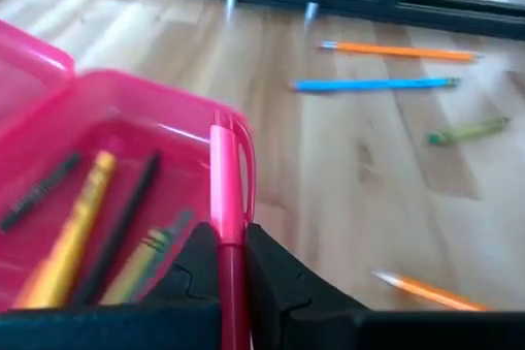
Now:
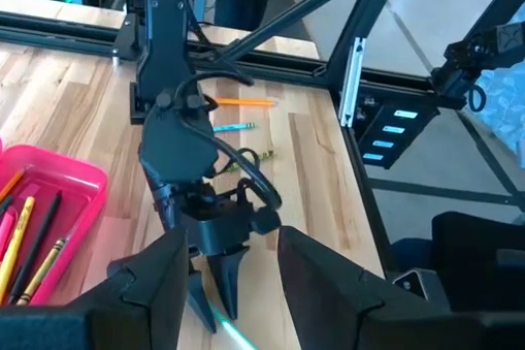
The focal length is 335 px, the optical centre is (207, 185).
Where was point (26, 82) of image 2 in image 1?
[114, 18]
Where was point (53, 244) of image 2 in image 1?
[142, 235]
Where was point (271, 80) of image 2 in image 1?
[458, 30]
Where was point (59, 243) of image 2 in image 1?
[154, 235]
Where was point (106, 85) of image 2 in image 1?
[221, 25]
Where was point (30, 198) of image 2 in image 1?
[107, 156]
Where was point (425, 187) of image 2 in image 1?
out of view
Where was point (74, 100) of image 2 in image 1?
[177, 39]
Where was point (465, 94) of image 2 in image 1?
out of view
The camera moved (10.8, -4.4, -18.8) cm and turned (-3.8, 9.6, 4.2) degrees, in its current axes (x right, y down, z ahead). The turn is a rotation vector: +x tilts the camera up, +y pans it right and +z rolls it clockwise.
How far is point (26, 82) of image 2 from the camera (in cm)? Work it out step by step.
Match in image 1: (114, 18)
Lens distortion: small
Without the rotation = (114, 18) rotated by (3.8, -9.6, -4.2) degrees = (30, -13)
Disparity in y = -13 − 82 = -95 px
Pixels from centre = -13 − 185 = -198 px
Depth = (focal length × move down − pixels from centre × move ahead) ÷ disparity = (335 × (-4.4) − (-198) × (-18.8)) ÷ (-95) = (-1474 − 3722.4) ÷ (-95) = -5196.4 ÷ (-95) = 54.7 cm
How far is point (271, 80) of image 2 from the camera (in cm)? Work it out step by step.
Match in image 1: (458, 30)
Lens distortion: small
Without the rotation = (458, 30) rotated by (3.8, -9.6, -4.2) degrees = (374, 4)
Disparity in x = 374 − 271 = 103 px
Pixels from centre = 374 − 207 = 167 px
Depth = (focal length × move right − pixels from centre × move ahead) ÷ disparity = (335 × 10.8 − 167 × (-18.8)) ÷ 103 = (3618 − (-3139.6)) ÷ 103 = 6757.6 ÷ 103 = 65.6 cm
